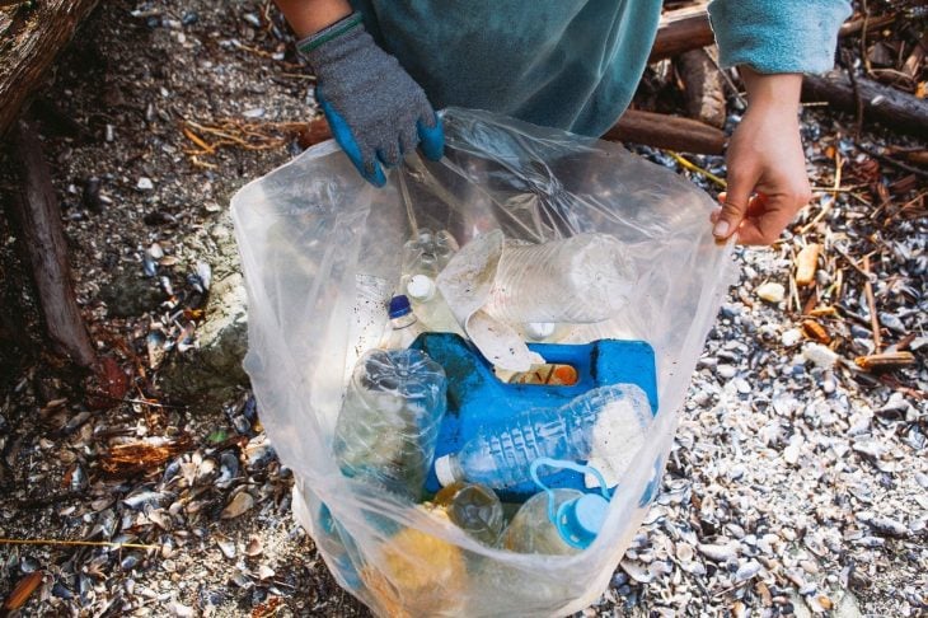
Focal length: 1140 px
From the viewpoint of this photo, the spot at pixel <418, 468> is 1.120 metres away.
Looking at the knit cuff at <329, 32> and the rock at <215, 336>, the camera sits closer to the knit cuff.
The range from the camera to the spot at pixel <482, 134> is 1.195 metres.
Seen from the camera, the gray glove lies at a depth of 1.051 metres.
